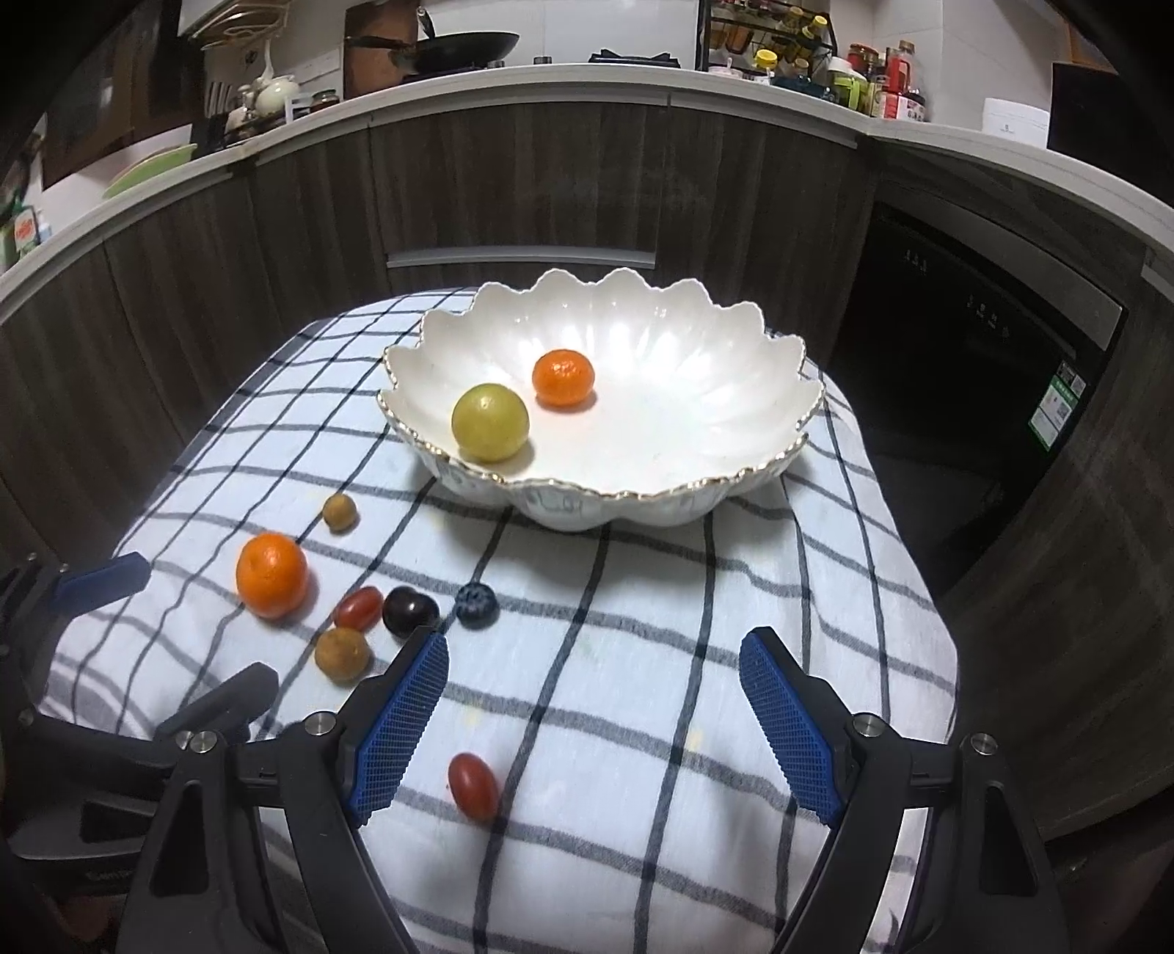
Suppose someone mistakenly exchanged the positions of the mandarin located at x=271, y=564 and the green fruit located at x=491, y=422. Would the mandarin located at x=271, y=564 end up on the left or right of the green fruit located at x=491, y=422 from this camera's view?
[a] left [b] right
Answer: b
Does nudging the green fruit located at x=491, y=422 on its right side, as the camera sees it, move it closer or farther, relative to the mandarin located at x=271, y=564?
[a] closer [b] farther
Answer: a
